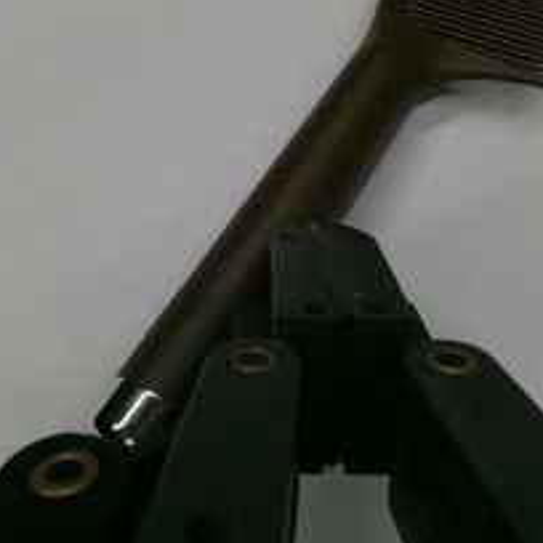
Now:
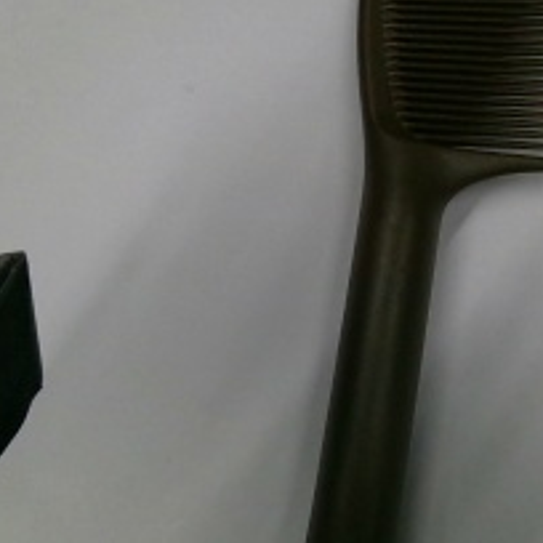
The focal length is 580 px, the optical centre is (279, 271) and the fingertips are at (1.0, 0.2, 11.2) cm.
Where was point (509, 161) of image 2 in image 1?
[501, 66]
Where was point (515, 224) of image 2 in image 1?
[483, 141]
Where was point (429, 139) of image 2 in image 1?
[433, 29]
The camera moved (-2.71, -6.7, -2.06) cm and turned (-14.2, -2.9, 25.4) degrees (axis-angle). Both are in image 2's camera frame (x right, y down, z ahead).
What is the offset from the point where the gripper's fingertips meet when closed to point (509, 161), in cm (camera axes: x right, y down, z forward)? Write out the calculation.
Match in image 1: (501, 66)
Lens distortion: small
Without the rotation = (501, 66) rotated by (14.2, 2.9, -25.4) degrees = (407, -219)
Parallax in y = -219 - 161 = -380 px
Pixels from centre = -219 - 271 = -490 px
Depth = (focal length * move down - pixels from centre * move ahead) / parallax = (580 * (-6.7) - (-490) * (-2.06)) / (-380) = (-3886 - 1009.4) / (-380) = -4895.4 / (-380) = 12.9 cm
Right of the camera = (x - centre x) * depth / focal length = (509 - 279) * 12.9 / 580 = 5.1 cm
Down from the camera = (y - centre y) * depth / focal length = (161 - 271) * 12.9 / 580 = -2.4 cm
Offset = (right, down, depth) - fingertips = (5.1, -2.4, 12.9) - (1.0, 0.2, 11.2) = (4.1, -2.6, 1.7) cm
Would the fingertips close on that exact spot? no
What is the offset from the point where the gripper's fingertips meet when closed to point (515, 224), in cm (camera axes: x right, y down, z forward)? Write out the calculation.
Match in image 1: (483, 141)
Lens distortion: small
Without the rotation = (483, 141) rotated by (14.2, 2.9, -25.4) degrees = (421, -118)
Parallax in y = -118 - 224 = -342 px
Pixels from centre = -118 - 271 = -389 px
Depth = (focal length * move down - pixels from centre * move ahead) / parallax = (580 * (-6.7) - (-389) * (-2.06)) / (-342) = (-3886 - 801.34) / (-342) = -4687.34 / (-342) = 13.7 cm
Right of the camera = (x - centre x) * depth / focal length = (515 - 279) * 13.7 / 580 = 5.6 cm
Down from the camera = (y - centre y) * depth / focal length = (224 - 271) * 13.7 / 580 = -1.1 cm
Offset = (right, down, depth) - fingertips = (5.6, -1.1, 13.7) - (1.0, 0.2, 11.2) = (4.6, -1.3, 2.5) cm
Would the fingertips close on that exact spot? no
